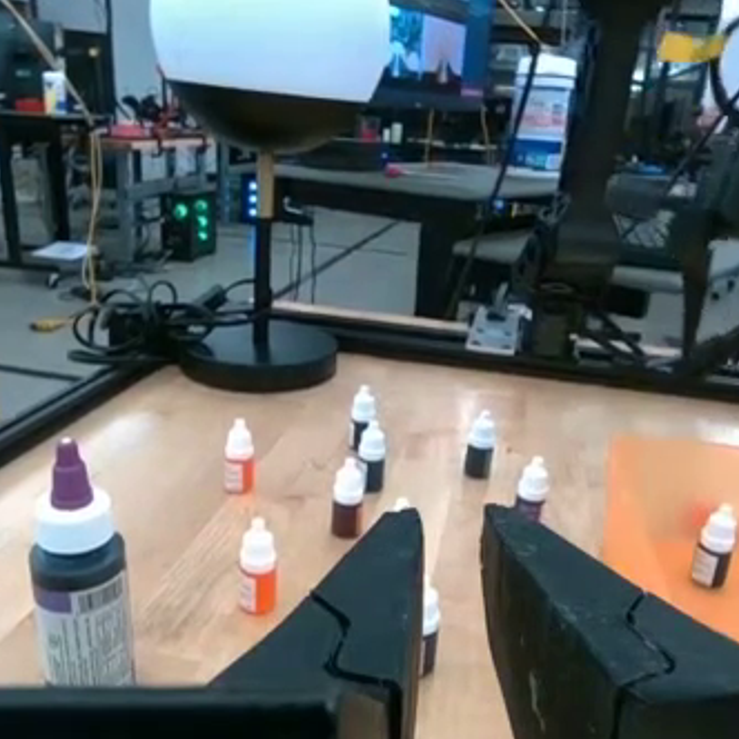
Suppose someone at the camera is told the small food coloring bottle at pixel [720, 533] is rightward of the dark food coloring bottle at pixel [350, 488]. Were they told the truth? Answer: Yes
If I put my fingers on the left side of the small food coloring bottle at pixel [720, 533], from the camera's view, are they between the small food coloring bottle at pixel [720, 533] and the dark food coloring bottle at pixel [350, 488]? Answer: Yes
